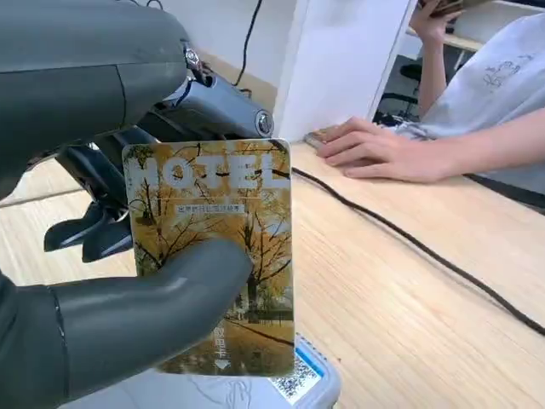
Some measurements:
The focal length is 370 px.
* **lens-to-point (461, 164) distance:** 46.3 cm
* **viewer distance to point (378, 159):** 45.0 cm
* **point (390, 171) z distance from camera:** 44.4 cm
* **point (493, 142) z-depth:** 46.7 cm
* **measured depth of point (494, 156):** 46.7 cm
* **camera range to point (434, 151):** 45.8 cm
